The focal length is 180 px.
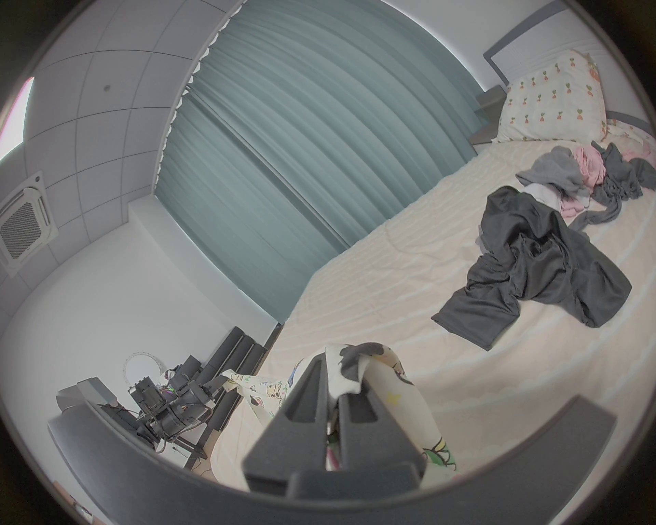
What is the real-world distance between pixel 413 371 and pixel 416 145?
1.35 m

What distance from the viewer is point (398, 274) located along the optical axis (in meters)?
0.58

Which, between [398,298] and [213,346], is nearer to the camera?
[398,298]

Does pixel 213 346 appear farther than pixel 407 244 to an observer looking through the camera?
Yes

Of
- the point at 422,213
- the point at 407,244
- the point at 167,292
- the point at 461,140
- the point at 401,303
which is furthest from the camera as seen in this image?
the point at 167,292

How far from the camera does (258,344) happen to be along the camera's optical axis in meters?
2.13

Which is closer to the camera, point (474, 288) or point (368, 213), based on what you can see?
point (474, 288)

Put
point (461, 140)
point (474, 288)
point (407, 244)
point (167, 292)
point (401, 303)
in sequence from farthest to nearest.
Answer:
point (167, 292) → point (461, 140) → point (407, 244) → point (401, 303) → point (474, 288)

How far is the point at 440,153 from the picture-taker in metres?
1.00

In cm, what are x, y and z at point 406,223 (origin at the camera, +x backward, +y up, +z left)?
(-84.8, 20.2, -40.5)

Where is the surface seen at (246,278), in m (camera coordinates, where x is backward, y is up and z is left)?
(-2.200, -0.205, 1.071)

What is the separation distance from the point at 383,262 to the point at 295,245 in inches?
45.46

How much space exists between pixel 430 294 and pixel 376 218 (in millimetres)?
1082

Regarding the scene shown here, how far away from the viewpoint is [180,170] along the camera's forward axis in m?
1.61

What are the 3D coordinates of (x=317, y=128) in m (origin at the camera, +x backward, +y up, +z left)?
(-1.134, 1.013, 0.077)

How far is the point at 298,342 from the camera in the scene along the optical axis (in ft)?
2.49

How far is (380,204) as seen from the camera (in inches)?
51.95

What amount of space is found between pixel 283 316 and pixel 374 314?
215.9 cm

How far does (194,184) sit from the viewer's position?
165.8cm

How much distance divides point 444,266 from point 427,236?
21.8 cm

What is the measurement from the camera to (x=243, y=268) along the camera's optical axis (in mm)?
2114

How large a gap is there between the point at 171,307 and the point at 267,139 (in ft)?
7.61

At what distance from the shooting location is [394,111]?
94.5 cm
